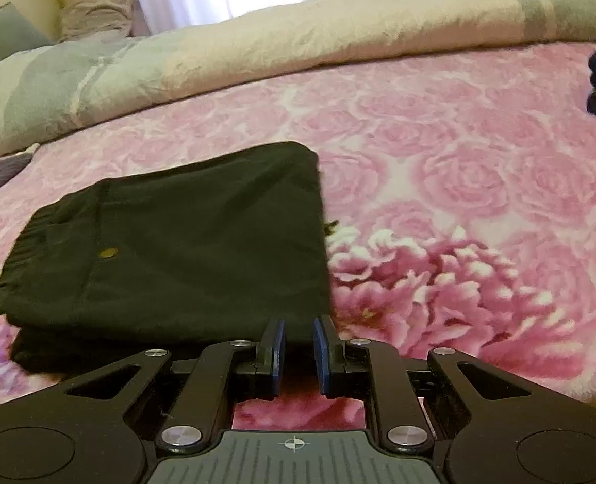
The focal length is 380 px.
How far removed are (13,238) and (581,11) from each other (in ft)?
4.31

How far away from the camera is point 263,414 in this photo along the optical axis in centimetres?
22.2

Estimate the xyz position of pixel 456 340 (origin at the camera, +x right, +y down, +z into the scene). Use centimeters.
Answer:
(10.4, 6.5, 23.4)

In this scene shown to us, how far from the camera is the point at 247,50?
2.537ft

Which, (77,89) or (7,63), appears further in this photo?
(7,63)

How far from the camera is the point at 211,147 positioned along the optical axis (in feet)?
1.89

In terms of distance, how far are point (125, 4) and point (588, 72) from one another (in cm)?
202.4

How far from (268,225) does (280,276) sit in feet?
0.18

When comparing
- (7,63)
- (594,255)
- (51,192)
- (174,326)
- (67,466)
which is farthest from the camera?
(7,63)

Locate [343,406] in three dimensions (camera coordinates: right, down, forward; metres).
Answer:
(0.027, 0.099, 0.217)

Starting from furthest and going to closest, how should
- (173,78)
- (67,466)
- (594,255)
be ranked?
(173,78) → (594,255) → (67,466)

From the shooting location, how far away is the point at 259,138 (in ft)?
1.83

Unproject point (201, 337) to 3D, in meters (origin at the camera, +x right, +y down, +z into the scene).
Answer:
(-0.056, 0.056, 0.216)

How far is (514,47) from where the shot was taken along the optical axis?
72.1 cm

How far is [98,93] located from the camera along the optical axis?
2.717 feet

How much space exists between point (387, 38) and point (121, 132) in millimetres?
606

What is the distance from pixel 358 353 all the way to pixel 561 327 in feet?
0.67

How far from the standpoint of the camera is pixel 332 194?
1.289ft

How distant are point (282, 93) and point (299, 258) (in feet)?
1.66

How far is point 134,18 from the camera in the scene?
66.18 inches

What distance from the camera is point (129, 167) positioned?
59.1 cm

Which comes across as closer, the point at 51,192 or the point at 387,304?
the point at 387,304

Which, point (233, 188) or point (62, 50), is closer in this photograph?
point (233, 188)
